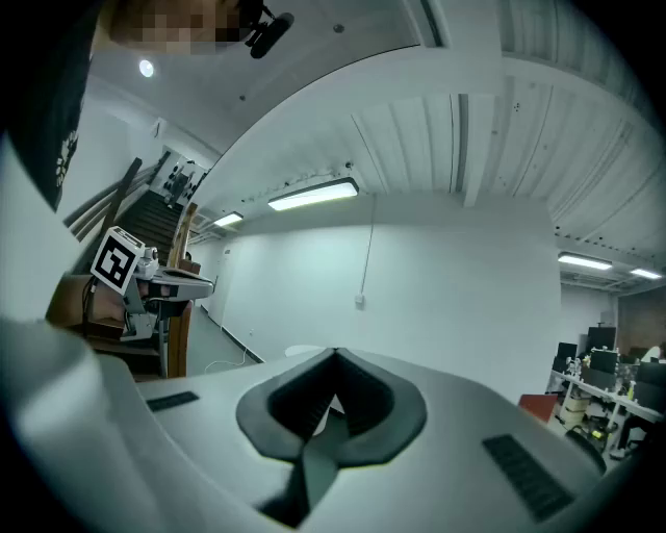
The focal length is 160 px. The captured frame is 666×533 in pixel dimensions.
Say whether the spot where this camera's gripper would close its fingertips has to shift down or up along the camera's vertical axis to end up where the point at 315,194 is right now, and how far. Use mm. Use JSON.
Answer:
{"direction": "up", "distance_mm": 815}

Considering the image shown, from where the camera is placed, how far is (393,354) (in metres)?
1.29

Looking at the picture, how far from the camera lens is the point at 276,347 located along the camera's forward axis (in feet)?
6.66

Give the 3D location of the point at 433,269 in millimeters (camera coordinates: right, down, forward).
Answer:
(932, 2, 1314)

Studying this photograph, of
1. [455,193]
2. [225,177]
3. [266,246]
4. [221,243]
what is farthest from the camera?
[221,243]

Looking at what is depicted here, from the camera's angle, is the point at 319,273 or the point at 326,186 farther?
the point at 319,273

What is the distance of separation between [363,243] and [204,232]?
5.13m

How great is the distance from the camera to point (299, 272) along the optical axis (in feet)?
7.09

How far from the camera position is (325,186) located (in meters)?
1.37

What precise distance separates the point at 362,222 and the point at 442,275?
1.07 m

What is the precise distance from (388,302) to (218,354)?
106.73 inches

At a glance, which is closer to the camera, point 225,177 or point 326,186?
point 326,186

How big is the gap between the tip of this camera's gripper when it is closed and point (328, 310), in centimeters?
171.4

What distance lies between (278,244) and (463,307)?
2656 mm

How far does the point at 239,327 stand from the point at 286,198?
8.157 feet

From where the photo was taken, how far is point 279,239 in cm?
261.1

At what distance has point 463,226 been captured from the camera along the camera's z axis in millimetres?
1241

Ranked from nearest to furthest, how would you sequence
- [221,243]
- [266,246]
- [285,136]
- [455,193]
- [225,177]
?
1. [285,136]
2. [455,193]
3. [225,177]
4. [266,246]
5. [221,243]

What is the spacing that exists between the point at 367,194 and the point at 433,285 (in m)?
1.35

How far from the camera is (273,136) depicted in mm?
1204

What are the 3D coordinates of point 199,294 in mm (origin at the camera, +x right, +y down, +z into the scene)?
(-225, 42, 214)

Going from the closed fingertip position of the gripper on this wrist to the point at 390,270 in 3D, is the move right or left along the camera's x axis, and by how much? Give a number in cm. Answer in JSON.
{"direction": "right", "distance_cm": 58.7}

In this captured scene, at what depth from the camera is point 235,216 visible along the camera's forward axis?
2.48 meters

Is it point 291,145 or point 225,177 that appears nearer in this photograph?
point 291,145

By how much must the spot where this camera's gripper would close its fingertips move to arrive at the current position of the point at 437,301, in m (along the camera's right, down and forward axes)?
(0.932, 0.235, 1.119)

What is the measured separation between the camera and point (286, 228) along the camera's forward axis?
259.3cm

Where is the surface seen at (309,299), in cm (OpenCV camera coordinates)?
(-30.2, 38.6, 194.7)
